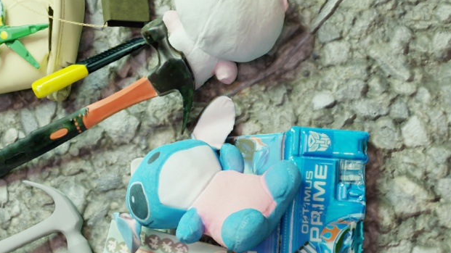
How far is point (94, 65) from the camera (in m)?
0.832
